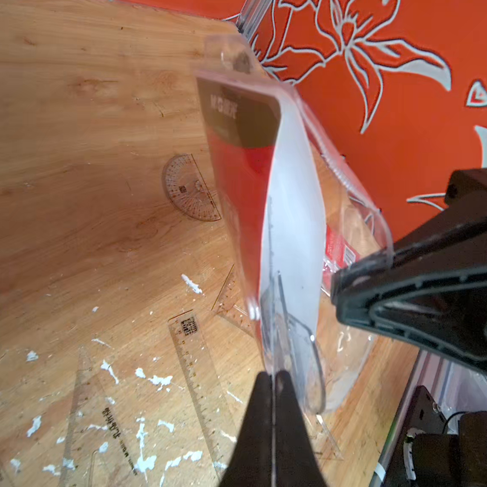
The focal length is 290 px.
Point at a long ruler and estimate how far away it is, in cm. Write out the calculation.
Location: (206, 393)
Edges: (191, 399), (221, 389)
Apparent size = √((221 − 191)² + (399 − 389)²) = 32 px
Actual size ≈ 2.9 cm
Distance from the camera = focal length × actual size ÷ apparent size = 290 × 2.9 ÷ 32 = 26.3 cm
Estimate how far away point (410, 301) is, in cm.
13.1
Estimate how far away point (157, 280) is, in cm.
29.6
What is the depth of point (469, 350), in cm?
12.4
